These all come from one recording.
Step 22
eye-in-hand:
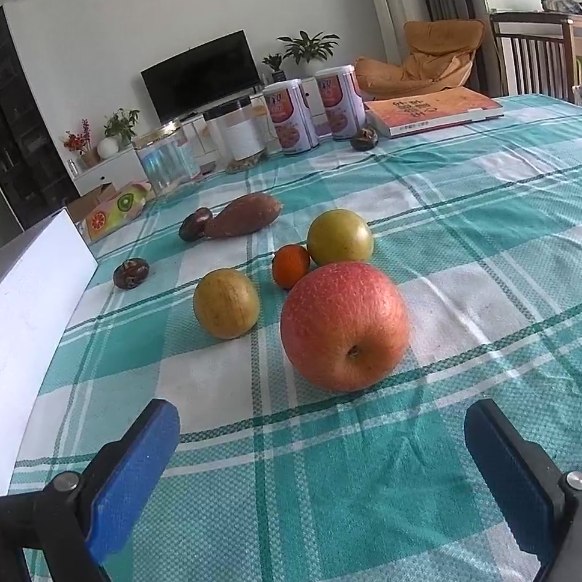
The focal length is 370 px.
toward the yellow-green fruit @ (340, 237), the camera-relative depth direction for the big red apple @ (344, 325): farther
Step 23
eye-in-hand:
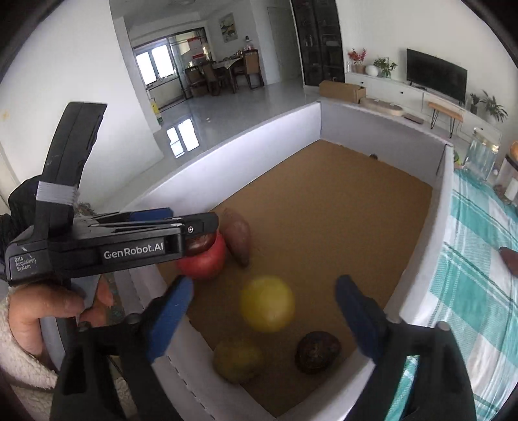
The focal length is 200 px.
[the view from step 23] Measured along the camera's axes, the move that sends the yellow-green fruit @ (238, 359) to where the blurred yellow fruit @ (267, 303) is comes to 2.4cm right, 4.4cm up and 2.4cm forward.
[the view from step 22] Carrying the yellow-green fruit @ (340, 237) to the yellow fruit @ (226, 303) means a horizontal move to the left in the frame.
